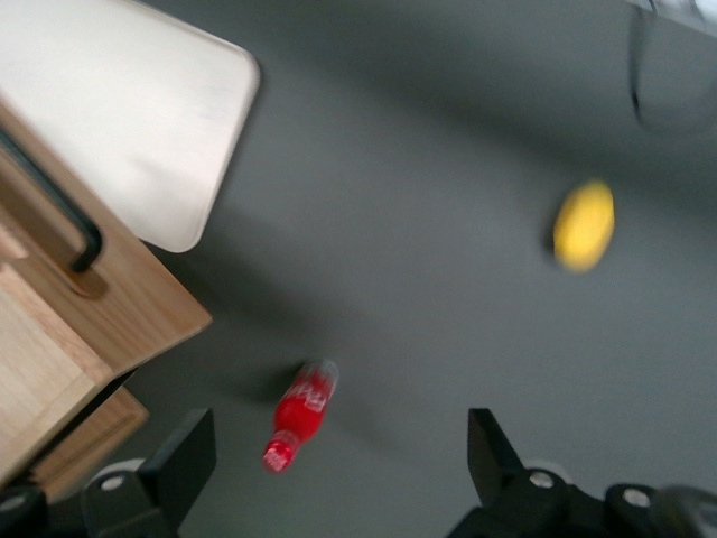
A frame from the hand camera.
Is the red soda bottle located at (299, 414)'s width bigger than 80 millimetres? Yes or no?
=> No
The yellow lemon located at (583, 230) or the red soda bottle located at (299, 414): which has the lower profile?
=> The yellow lemon
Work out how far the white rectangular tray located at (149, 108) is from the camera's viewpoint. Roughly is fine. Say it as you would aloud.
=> Five hundred thirty-eight millimetres
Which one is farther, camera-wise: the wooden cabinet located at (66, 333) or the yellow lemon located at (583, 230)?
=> The yellow lemon
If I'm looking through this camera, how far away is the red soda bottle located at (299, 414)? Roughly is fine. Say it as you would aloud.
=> Four hundred fifty-two millimetres
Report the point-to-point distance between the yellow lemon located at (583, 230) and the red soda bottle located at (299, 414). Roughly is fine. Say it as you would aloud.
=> Three hundred sixty-nine millimetres
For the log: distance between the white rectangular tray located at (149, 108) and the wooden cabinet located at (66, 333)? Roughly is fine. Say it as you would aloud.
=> Three hundred seventy-two millimetres
